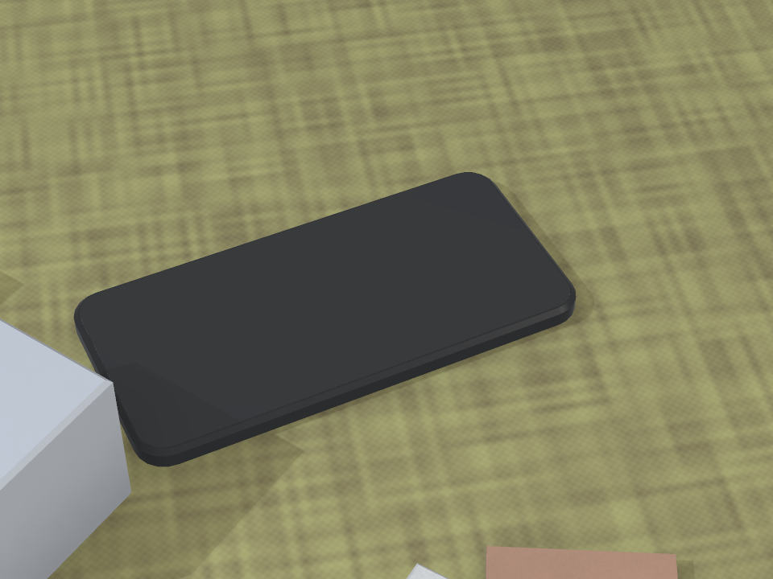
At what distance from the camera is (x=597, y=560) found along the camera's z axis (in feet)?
1.61

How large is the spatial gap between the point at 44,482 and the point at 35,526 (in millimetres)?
14

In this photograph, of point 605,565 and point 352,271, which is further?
point 352,271

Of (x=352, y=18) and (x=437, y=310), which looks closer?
(x=437, y=310)

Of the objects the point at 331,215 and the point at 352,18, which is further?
the point at 352,18

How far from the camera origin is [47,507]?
0.47m

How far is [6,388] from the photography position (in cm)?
47.1

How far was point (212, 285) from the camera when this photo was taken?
22.03 inches

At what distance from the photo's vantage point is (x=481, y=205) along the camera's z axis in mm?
586

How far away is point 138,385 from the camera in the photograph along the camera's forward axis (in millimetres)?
531

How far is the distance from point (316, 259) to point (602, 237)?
9.8 cm

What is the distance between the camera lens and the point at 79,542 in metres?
0.50

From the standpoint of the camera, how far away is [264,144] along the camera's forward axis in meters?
0.62

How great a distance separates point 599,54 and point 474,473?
0.20 meters

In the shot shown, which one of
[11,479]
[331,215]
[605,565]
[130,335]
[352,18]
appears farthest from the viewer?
[352,18]

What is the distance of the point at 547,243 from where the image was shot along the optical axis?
585 mm

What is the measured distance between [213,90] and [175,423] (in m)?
0.16

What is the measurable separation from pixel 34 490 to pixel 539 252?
191 millimetres

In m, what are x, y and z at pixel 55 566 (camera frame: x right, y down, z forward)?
(-0.093, 0.078, 0.491)

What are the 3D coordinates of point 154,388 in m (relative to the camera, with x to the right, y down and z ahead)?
(-0.071, 0.030, 0.530)

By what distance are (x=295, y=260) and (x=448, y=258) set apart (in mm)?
50

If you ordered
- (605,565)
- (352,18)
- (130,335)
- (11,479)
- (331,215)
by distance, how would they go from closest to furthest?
(11,479) → (605,565) → (130,335) → (331,215) → (352,18)

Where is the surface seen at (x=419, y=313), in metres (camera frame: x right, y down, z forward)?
(0.010, 0.008, 0.552)
